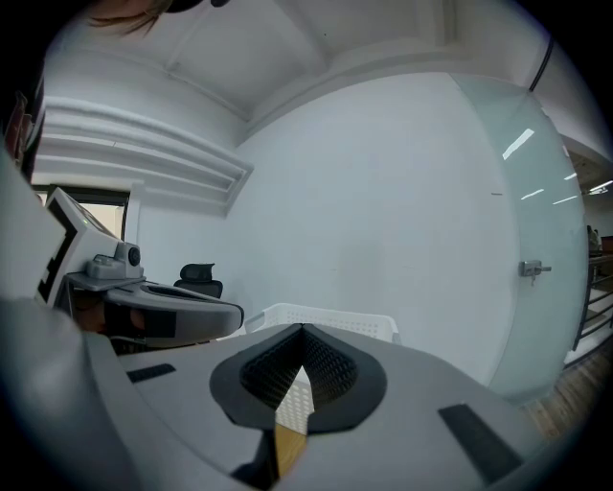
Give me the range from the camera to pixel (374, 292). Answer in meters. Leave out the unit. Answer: 0.786
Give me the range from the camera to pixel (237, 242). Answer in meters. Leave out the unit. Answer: 1.422
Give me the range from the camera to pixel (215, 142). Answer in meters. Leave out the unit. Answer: 1.294
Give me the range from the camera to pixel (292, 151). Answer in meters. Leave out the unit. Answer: 1.067
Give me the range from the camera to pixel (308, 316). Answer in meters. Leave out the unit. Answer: 0.431
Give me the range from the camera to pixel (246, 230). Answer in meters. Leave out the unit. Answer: 1.344
